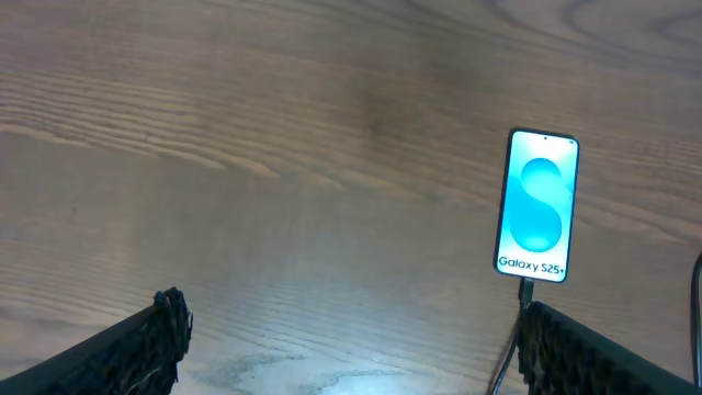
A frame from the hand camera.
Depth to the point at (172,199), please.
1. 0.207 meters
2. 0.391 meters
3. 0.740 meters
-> 2.
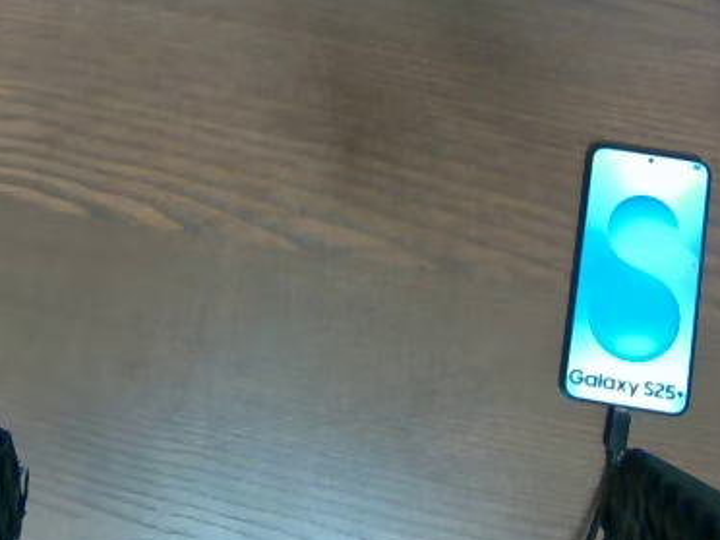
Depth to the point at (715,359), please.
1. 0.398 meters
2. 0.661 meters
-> 1.
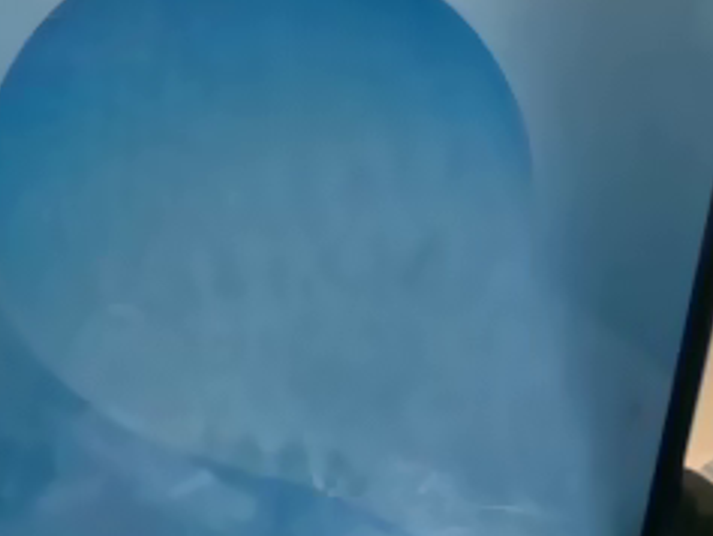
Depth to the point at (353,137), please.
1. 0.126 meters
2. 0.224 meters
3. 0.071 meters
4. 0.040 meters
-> 3.
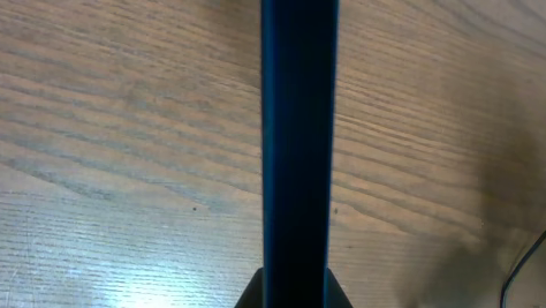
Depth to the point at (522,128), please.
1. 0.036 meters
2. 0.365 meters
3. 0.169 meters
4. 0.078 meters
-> 2.
